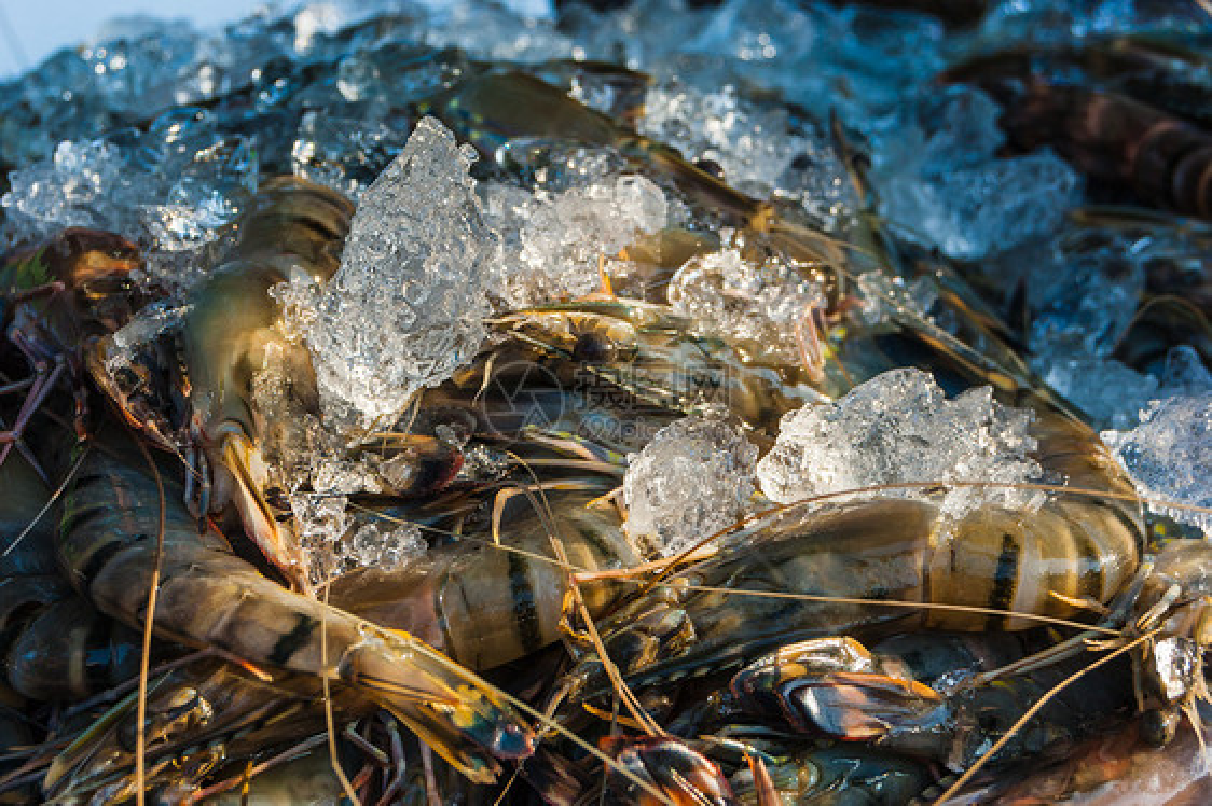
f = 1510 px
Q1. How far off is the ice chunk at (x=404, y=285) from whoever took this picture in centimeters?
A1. 30.2 cm

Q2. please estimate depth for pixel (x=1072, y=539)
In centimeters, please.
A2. 30.3 cm

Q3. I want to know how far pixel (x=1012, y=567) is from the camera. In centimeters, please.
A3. 29.8 cm

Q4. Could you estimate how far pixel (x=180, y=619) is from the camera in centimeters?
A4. 27.3 cm

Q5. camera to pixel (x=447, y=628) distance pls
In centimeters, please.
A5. 28.7 cm

